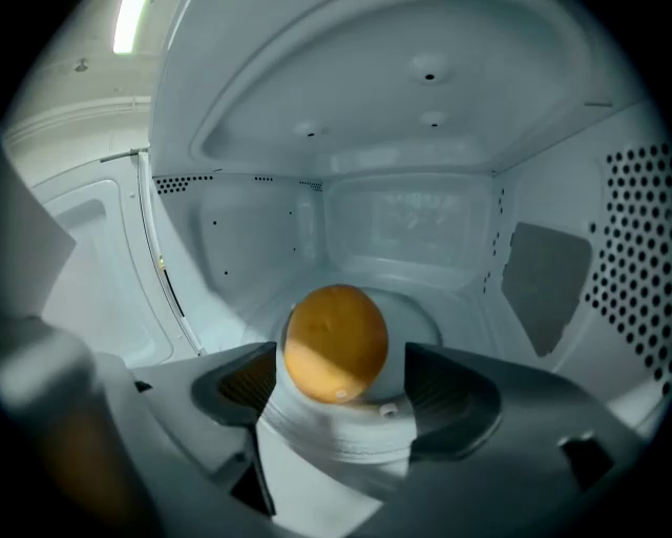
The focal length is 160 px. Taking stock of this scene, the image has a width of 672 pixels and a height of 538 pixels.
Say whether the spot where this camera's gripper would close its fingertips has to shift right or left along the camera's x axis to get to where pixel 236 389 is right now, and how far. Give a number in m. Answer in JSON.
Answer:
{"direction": "left", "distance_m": 0.031}

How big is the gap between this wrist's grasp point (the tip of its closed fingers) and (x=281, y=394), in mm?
52

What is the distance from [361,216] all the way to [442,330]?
0.716 ft

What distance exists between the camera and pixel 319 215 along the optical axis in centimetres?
29.7

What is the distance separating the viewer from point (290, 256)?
10.73 inches

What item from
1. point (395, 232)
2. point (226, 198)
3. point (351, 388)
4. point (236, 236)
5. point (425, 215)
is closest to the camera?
point (351, 388)

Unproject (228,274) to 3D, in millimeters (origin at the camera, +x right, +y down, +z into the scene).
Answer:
(-134, 9, 175)

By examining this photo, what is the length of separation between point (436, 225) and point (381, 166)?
0.120 metres

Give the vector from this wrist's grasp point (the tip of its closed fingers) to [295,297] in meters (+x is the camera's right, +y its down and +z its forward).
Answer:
(-0.051, -0.009, 0.115)

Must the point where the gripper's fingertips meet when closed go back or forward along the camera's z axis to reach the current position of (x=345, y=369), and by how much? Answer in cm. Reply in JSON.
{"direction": "back", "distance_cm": 3.6}

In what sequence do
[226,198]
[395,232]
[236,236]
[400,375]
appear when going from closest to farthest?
[400,375]
[226,198]
[236,236]
[395,232]

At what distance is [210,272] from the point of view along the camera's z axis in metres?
0.153

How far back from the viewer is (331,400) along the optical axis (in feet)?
0.225

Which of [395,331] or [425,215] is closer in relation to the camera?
[395,331]

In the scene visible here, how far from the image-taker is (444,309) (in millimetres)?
176

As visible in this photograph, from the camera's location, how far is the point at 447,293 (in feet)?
0.677

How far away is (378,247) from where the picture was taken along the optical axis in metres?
0.284

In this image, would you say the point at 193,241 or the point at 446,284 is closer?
the point at 193,241

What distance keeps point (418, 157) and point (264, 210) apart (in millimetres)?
218

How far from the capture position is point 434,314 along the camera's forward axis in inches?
6.66

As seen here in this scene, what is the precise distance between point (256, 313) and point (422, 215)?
279 mm

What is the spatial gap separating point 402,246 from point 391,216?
0.177 feet

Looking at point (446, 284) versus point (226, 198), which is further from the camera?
point (446, 284)

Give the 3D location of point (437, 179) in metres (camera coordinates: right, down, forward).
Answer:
(0.147, -0.128, 0.190)

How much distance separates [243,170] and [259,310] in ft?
0.575

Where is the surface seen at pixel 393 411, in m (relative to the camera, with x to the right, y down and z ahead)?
(0.037, 0.093, 0.079)

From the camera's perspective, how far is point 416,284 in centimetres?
24.3
